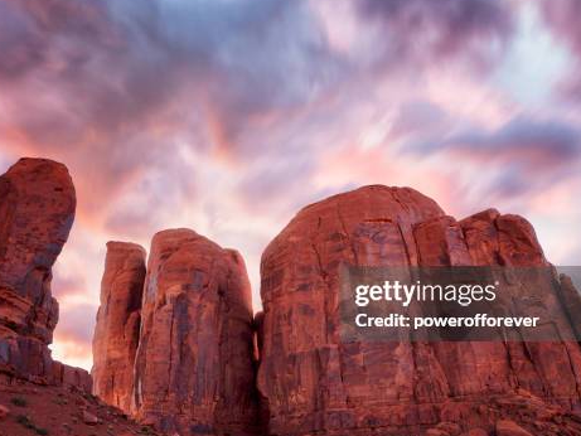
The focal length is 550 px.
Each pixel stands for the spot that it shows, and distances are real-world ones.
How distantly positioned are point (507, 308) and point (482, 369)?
5685mm

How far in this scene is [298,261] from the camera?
51.8 metres

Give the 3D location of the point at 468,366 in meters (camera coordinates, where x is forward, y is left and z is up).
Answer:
(43.77, -13.95, -11.65)

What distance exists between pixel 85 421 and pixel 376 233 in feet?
103

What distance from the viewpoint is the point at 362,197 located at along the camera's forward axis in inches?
2108

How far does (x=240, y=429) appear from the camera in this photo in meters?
52.1

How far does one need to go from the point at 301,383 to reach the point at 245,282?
16.9 meters

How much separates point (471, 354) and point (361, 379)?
8981 mm

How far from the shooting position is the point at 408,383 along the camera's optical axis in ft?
145

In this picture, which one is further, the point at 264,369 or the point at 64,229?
the point at 264,369

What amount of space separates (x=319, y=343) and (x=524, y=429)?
17205 millimetres

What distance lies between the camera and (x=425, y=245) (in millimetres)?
50721

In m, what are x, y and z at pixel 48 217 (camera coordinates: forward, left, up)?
(29.78, 13.30, 0.03)

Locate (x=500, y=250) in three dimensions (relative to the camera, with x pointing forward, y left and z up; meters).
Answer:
(48.53, -18.28, -2.81)

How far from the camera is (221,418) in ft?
168

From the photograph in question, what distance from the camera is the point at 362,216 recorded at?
2043 inches

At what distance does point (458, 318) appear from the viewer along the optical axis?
46.8 meters

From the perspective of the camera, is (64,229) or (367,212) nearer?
(64,229)

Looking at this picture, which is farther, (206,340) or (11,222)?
(206,340)

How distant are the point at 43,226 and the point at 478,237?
36.1 meters

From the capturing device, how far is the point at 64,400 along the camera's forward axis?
1078 inches
